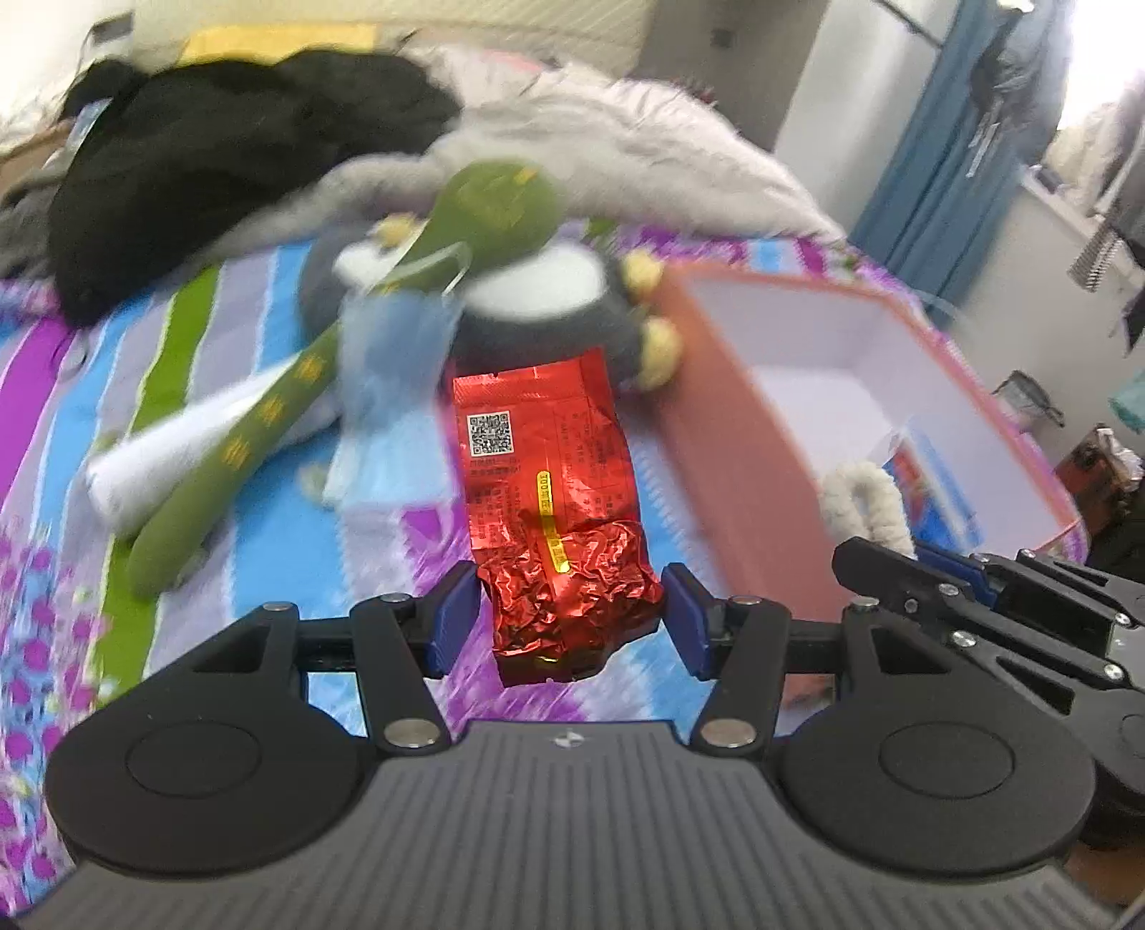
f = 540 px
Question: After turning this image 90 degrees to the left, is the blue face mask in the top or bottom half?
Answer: Bottom

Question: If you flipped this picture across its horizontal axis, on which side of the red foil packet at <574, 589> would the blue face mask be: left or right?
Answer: Left

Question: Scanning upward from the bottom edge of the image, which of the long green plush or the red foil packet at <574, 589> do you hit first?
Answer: The red foil packet

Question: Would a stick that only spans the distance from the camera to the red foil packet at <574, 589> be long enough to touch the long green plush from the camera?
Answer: No

